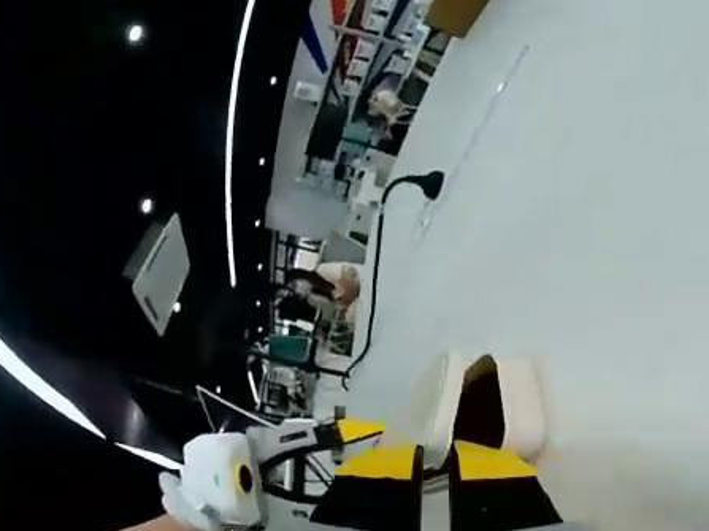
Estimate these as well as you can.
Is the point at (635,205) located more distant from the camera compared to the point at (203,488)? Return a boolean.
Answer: False
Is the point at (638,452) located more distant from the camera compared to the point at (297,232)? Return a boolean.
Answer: False
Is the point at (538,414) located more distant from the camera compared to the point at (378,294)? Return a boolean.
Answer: False
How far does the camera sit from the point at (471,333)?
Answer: Around 22.0 cm.
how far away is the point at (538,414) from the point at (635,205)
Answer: Straight line: 10.2 cm.
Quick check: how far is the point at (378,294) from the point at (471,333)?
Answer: That's roughly 44.0 cm.
